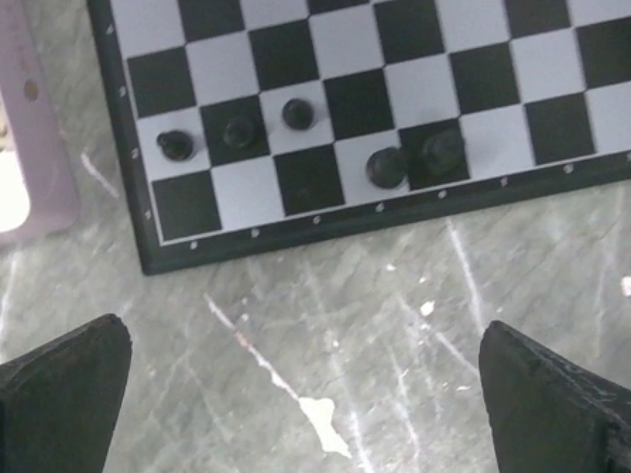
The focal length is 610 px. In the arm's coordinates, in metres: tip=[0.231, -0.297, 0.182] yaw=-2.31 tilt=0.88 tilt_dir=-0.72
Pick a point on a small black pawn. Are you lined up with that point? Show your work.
Small black pawn: pixel (297, 109)
Spot straight below the gripper: (326, 284)
Offset right in the picture ~ -0.014 m
Offset up in the picture ~ 0.087 m
Picture right, in the arm's axes = (cos(yaw), sin(yaw)) = (cos(-2.31), sin(-2.31)) = (-0.674, -0.739)
Picture up, in the arm's axes = (-sin(yaw), cos(yaw)) = (0.739, -0.674)
Move = offset right * picture right + offset up * picture up = -0.014 * (-0.674, -0.739) + 0.087 * (0.739, -0.674) = (0.074, -0.048) m
New position = tip + move = (0.231, -0.297) + (0.074, -0.048) = (0.305, -0.345) m
Distance to move = sqrt(0.074**2 + (-0.048)**2) = 0.088 m
Lined up (within 0.02 m)? 0.088 >= 0.02, so no
